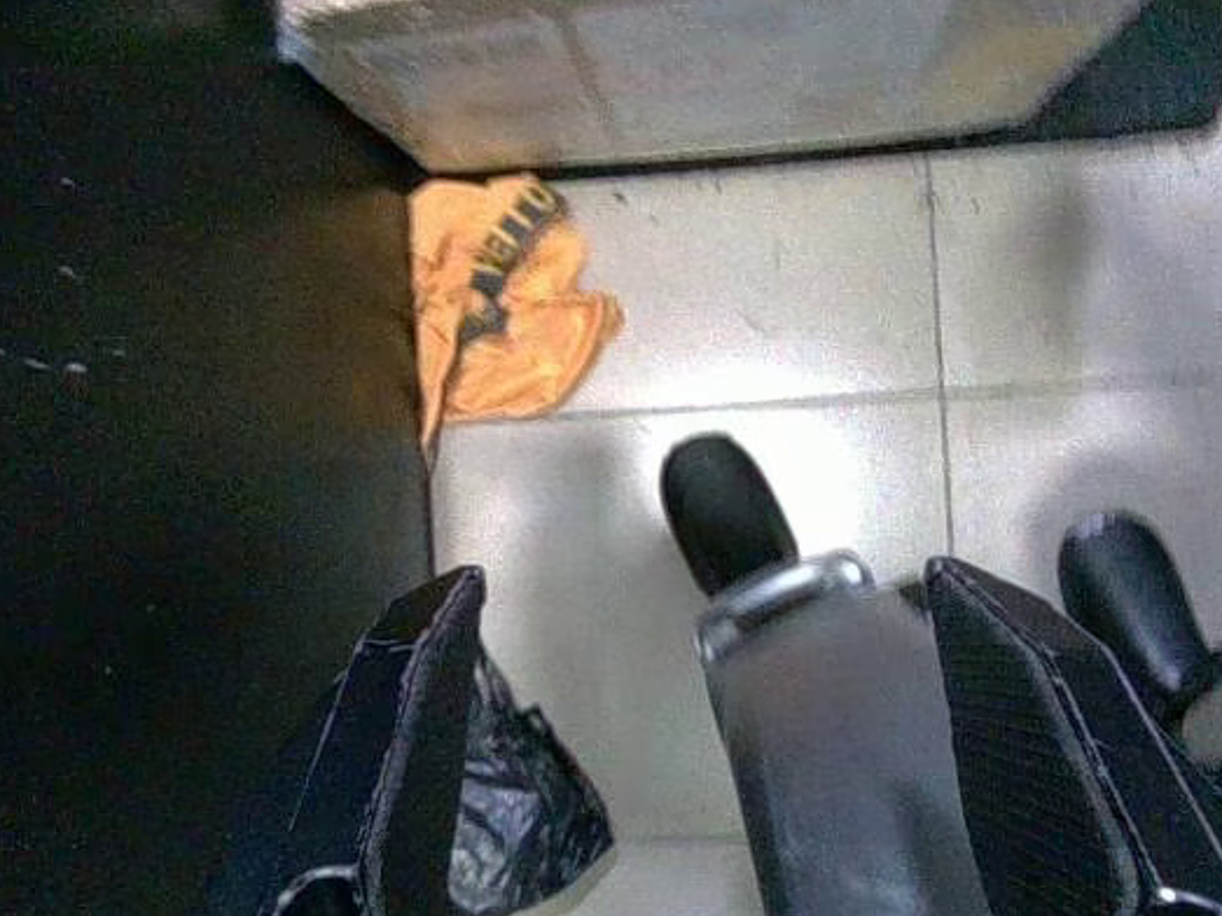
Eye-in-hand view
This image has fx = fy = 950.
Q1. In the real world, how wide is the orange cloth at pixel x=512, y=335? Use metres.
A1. 0.130 metres.

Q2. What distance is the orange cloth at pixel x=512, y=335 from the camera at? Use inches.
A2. 24.8 inches.

